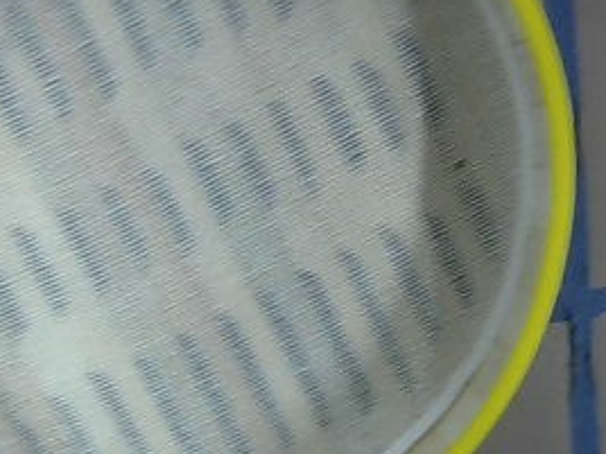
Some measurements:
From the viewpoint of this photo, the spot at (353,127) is 325 mm away.
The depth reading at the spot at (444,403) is 325 mm.
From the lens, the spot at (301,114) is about 323 mm away.
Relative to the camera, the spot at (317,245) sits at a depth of 327 mm.
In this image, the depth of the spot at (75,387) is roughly 321 mm.
